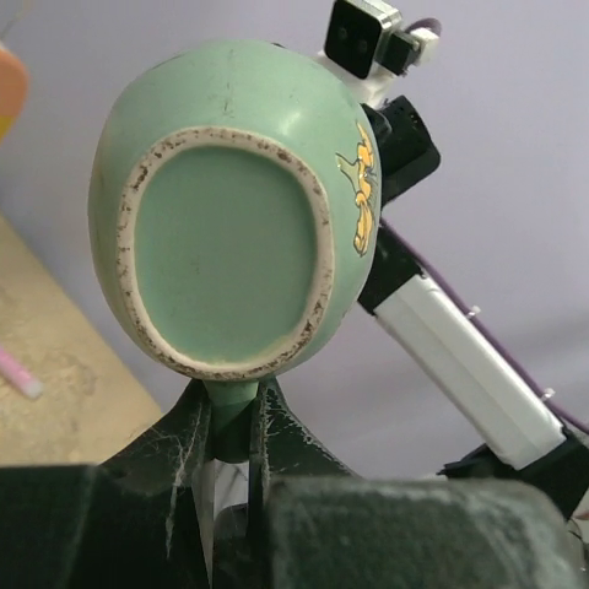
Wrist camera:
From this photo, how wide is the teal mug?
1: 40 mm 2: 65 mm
2: 65 mm
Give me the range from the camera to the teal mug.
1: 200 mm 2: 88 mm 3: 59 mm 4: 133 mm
2: 88 mm
